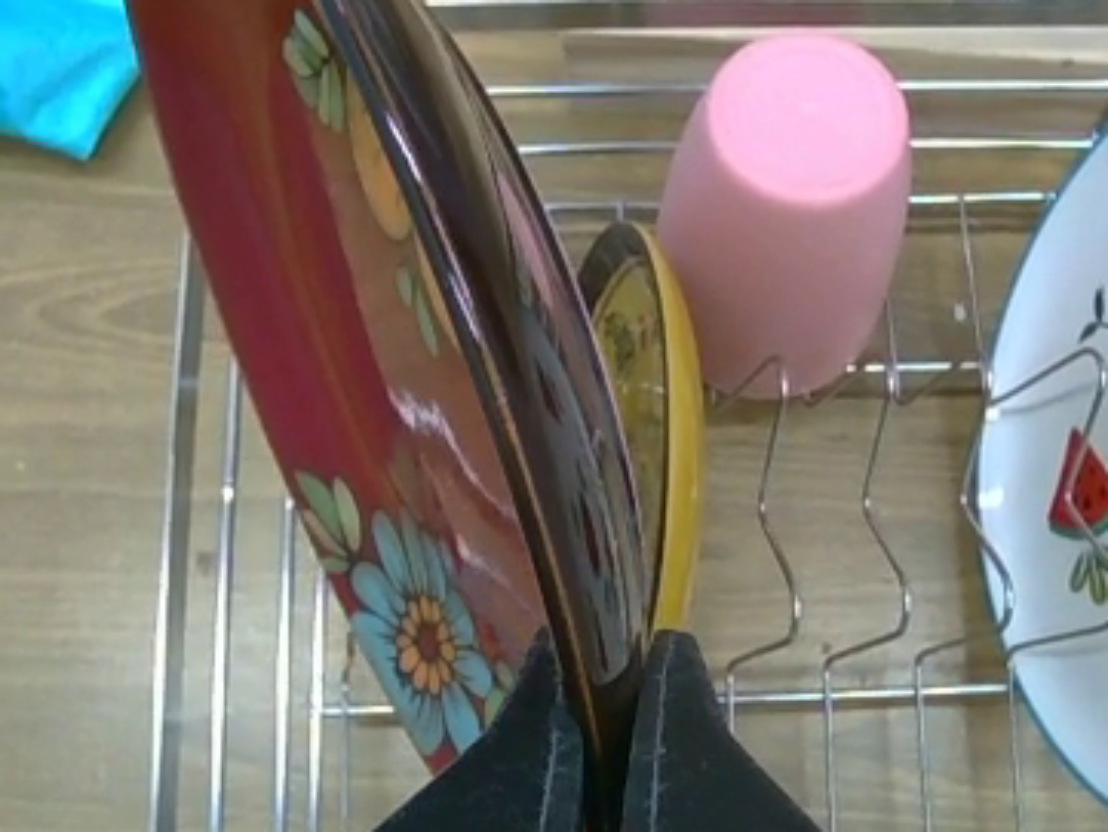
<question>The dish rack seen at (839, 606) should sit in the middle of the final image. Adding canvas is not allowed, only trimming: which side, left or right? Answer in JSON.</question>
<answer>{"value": "left"}</answer>
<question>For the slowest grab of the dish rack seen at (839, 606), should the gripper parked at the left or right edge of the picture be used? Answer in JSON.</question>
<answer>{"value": "left"}</answer>
